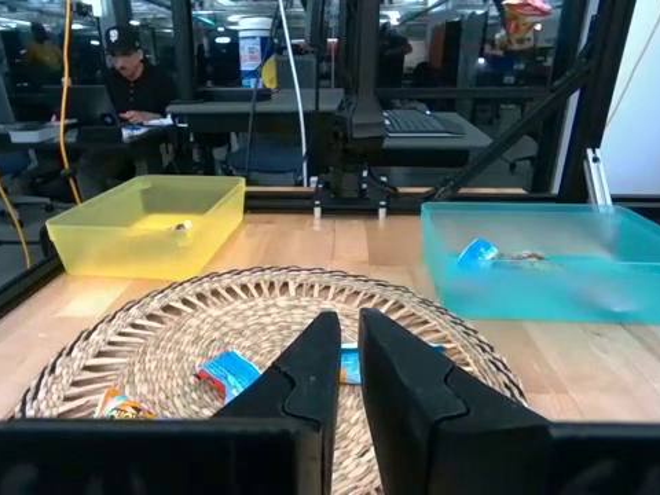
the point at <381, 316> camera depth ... 0.10 m
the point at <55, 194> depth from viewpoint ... 3.42 m
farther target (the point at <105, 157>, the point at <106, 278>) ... The point at <105, 157>
